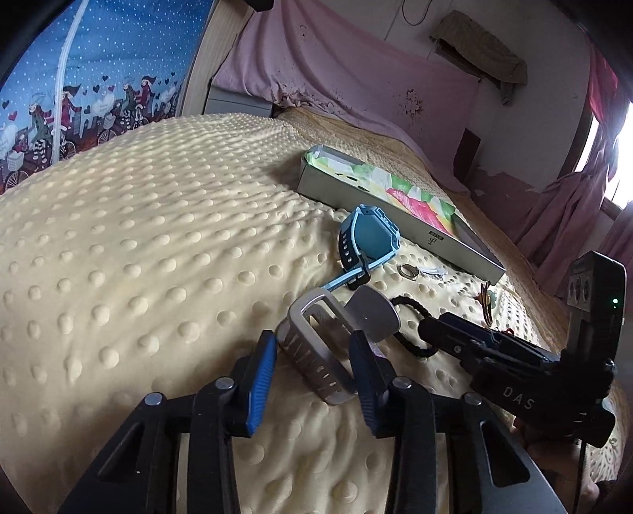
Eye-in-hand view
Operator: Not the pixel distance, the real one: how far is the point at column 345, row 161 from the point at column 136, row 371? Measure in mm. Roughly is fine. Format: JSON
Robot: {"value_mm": 492}
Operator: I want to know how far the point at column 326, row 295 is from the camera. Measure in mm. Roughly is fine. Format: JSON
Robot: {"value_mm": 128}
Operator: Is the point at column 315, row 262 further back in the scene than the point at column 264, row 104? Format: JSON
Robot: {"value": false}
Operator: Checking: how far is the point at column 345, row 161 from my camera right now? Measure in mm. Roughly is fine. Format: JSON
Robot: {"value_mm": 461}
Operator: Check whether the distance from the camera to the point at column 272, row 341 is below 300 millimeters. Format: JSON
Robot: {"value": true}
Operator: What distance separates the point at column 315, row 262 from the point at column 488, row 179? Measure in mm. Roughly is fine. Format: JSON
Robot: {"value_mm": 1852}
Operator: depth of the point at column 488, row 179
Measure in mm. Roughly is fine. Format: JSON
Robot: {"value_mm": 1331}
